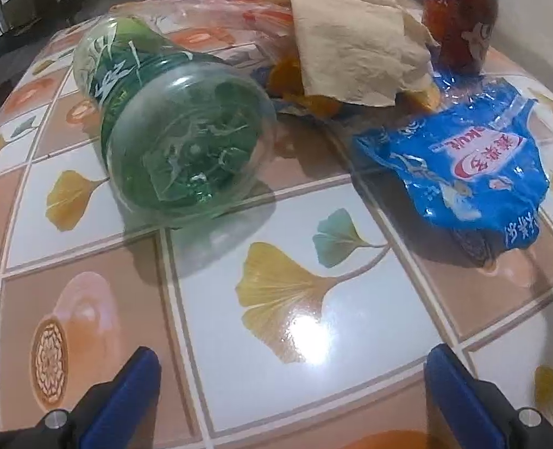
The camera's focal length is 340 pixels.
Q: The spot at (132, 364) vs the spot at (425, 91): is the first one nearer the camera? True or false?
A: true
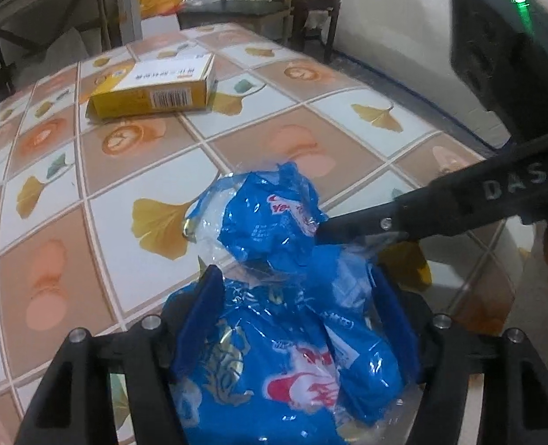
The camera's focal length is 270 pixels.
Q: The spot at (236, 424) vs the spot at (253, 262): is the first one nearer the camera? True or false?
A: true
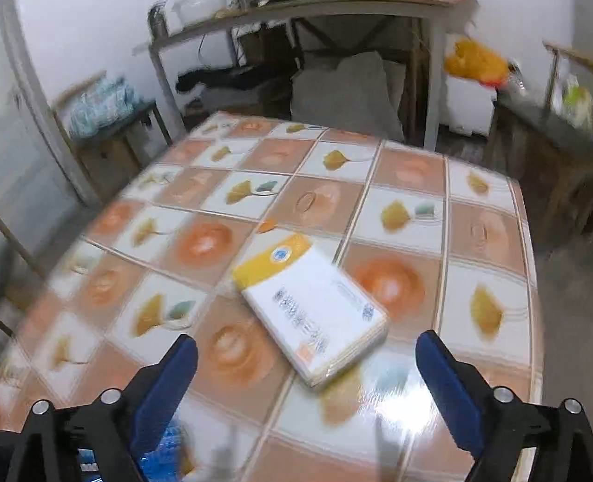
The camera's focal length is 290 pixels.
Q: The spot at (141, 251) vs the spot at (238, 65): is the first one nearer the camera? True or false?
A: true
